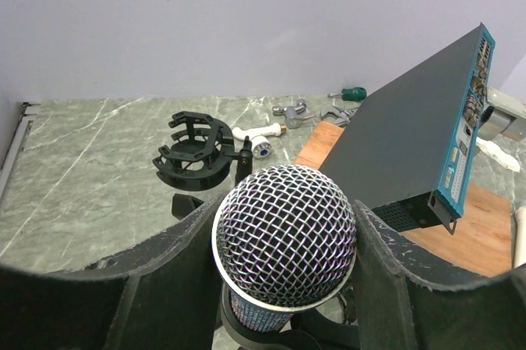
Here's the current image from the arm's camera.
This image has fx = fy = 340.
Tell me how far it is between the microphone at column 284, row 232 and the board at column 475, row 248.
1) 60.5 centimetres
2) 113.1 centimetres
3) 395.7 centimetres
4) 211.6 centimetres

1)

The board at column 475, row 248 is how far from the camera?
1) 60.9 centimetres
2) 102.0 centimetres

1)

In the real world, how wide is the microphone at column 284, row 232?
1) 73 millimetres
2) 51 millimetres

2)

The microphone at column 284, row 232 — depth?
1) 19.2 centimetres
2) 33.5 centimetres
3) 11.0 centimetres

3)

